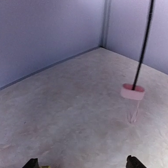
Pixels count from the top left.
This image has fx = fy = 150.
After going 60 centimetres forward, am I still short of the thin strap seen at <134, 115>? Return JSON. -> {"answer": false}
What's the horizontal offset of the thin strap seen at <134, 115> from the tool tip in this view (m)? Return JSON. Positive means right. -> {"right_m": 0.148}
